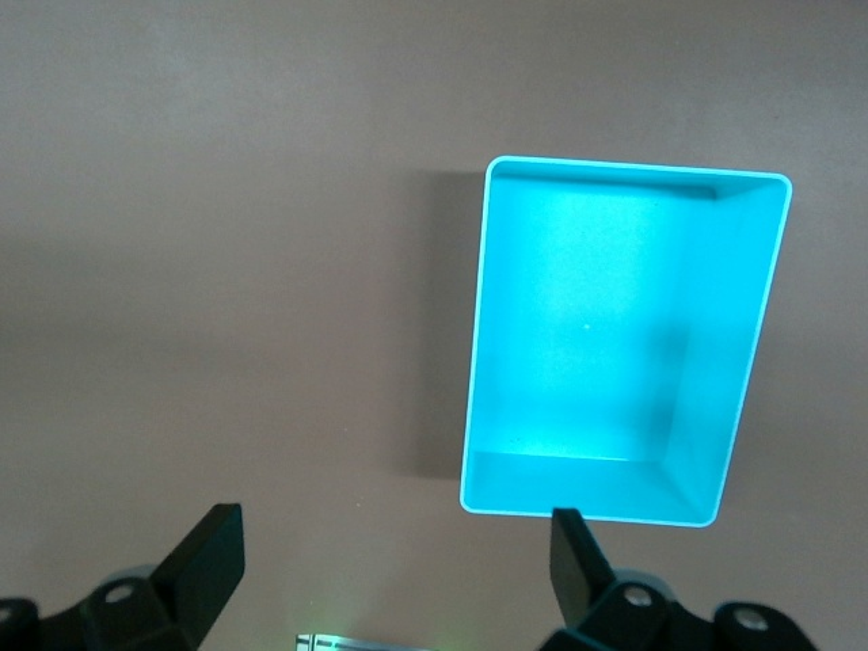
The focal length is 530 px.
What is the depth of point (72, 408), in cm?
58.9
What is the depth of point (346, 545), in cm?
62.5
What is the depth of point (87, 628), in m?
0.097
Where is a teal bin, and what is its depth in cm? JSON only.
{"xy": [625, 274], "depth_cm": 52.8}
